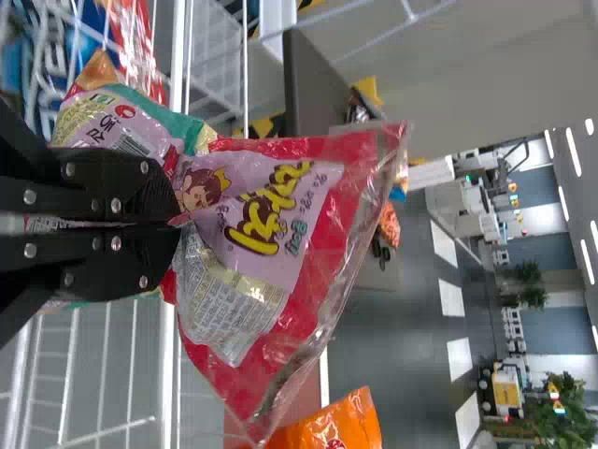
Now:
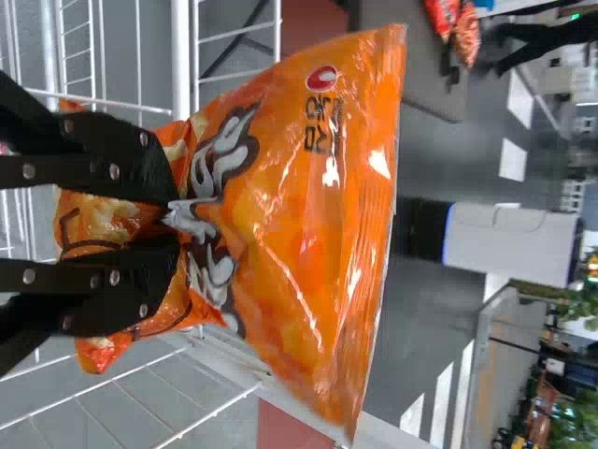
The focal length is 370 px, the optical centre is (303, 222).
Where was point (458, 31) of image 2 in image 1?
[381, 223]
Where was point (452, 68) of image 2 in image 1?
[383, 249]
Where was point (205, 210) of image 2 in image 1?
moved
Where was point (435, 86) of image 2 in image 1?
[372, 266]
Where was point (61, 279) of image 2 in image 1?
on the gripper
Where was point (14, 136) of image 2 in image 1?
on the gripper
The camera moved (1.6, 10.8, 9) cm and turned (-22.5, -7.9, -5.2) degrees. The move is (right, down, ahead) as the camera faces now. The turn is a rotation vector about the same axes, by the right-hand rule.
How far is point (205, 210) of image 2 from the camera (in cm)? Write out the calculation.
Match in image 1: it moved, so can't triangulate
Depth by eye: about 14.3 cm
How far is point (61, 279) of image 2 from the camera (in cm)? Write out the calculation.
Match in image 1: it moves with the camera, so can't triangulate
Depth by eye: about 10.7 cm
